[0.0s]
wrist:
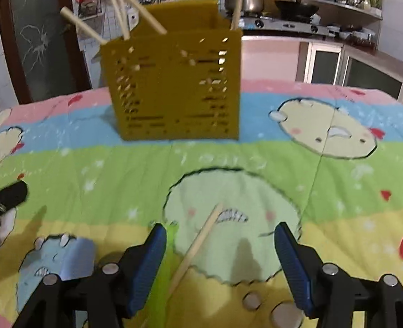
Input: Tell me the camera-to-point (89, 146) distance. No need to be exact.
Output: 27 cm
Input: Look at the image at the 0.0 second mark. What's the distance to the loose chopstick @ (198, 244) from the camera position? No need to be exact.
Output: 16 cm
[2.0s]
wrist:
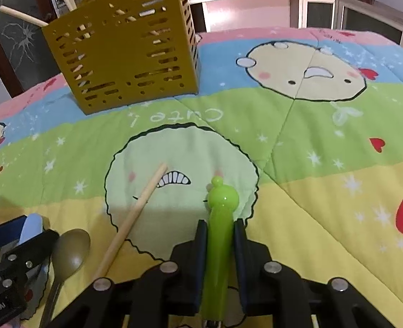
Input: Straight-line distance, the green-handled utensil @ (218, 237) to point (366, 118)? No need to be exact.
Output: 16 cm
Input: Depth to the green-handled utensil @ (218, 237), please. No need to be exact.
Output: 11 cm
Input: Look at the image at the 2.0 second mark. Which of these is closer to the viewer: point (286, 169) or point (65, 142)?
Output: point (286, 169)
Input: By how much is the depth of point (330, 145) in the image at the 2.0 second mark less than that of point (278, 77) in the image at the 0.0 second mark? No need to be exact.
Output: 111 cm
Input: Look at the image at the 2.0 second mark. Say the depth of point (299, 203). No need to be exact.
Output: 12 cm
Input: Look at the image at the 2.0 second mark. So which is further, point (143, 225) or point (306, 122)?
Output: point (306, 122)
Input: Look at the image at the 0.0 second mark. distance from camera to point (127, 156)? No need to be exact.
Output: 25 cm
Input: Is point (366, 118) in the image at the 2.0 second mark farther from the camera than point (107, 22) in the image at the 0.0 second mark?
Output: no
